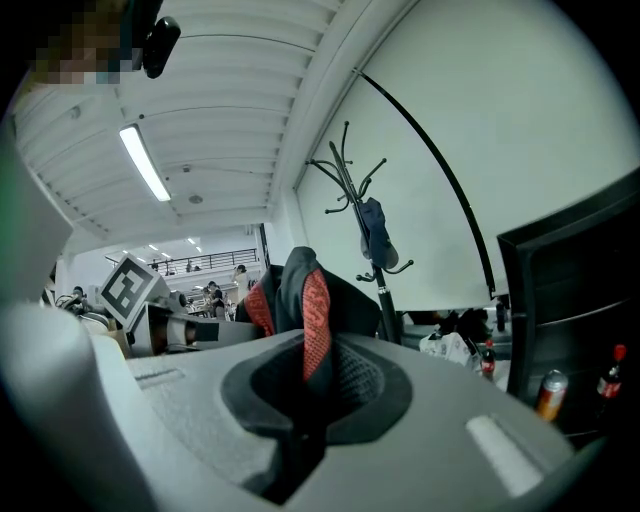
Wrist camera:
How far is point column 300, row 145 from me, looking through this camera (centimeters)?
about 157.8 cm
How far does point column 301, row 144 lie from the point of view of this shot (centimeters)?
about 156.1 cm
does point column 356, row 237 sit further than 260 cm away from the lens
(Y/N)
N
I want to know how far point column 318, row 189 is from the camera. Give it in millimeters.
about 1680 mm
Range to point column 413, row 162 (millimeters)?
about 680 mm
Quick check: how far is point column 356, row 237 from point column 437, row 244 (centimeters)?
about 64.2 cm
